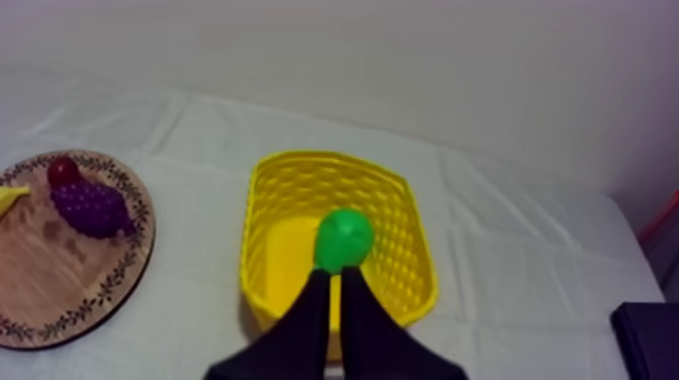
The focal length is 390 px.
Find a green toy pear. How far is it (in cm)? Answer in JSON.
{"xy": [345, 238], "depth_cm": 42.0}
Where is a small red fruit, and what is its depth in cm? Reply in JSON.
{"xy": [64, 170], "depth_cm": 40.0}
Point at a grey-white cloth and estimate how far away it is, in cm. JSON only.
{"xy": [192, 131], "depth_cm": 56.3}
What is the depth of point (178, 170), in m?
0.501
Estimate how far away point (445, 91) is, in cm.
63.3
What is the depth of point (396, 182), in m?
0.444
